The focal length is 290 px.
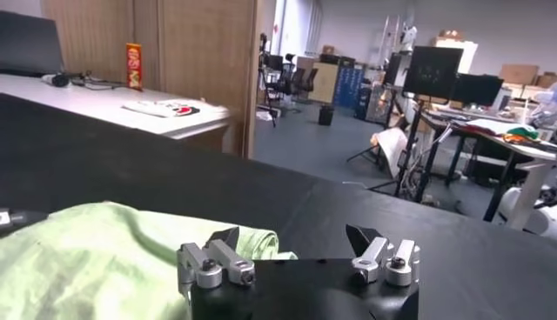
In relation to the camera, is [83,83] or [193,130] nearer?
[193,130]

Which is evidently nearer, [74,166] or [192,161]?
[74,166]

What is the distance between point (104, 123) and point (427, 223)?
82.3cm

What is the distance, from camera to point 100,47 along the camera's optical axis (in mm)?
1747

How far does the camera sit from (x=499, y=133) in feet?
4.79

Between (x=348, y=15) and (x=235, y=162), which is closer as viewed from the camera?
(x=235, y=162)

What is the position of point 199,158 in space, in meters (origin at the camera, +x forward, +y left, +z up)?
(0.633, 0.178, 0.012)

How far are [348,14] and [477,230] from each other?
7.20 m

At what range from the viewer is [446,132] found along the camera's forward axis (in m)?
1.89

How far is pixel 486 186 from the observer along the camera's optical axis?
3201 millimetres

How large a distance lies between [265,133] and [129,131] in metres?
3.41

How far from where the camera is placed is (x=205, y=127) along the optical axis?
3.545 feet

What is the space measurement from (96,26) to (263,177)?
69.74 inches

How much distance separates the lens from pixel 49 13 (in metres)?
1.61

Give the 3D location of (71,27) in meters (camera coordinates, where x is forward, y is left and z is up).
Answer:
(1.663, 1.224, 0.803)

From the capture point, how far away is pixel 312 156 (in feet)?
11.25

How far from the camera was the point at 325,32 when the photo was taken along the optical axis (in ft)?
22.32

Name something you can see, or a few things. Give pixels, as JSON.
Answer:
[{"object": "shirt", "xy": [95, 256]}]
